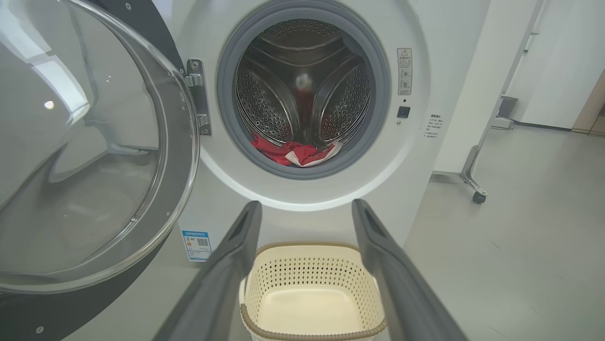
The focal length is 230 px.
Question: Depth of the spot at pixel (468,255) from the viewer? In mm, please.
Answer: About 761 mm.

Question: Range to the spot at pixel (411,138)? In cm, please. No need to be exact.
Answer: Close to 45 cm.

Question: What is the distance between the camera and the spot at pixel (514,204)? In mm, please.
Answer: Depth: 1083 mm.

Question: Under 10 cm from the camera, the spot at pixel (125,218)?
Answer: no

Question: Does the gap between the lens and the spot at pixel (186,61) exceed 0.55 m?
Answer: no

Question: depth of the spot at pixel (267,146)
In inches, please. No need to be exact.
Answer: It's roughly 20 in from the lens.

